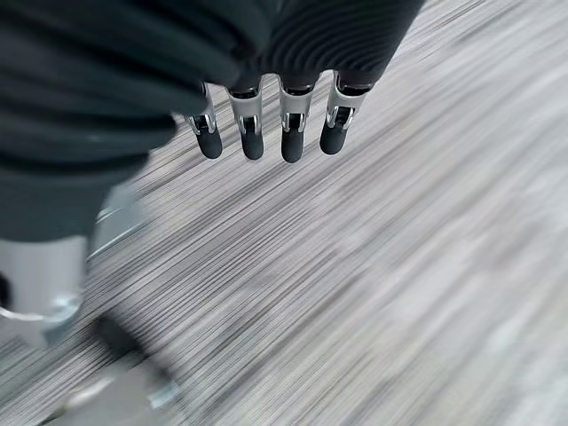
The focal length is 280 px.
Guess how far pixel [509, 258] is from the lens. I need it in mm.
609 mm
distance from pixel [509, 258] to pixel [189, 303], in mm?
679 mm
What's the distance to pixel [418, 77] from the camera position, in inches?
27.3 in
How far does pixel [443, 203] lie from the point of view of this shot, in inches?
24.5 in
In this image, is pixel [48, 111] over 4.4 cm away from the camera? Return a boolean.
True
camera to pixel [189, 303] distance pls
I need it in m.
0.501 m
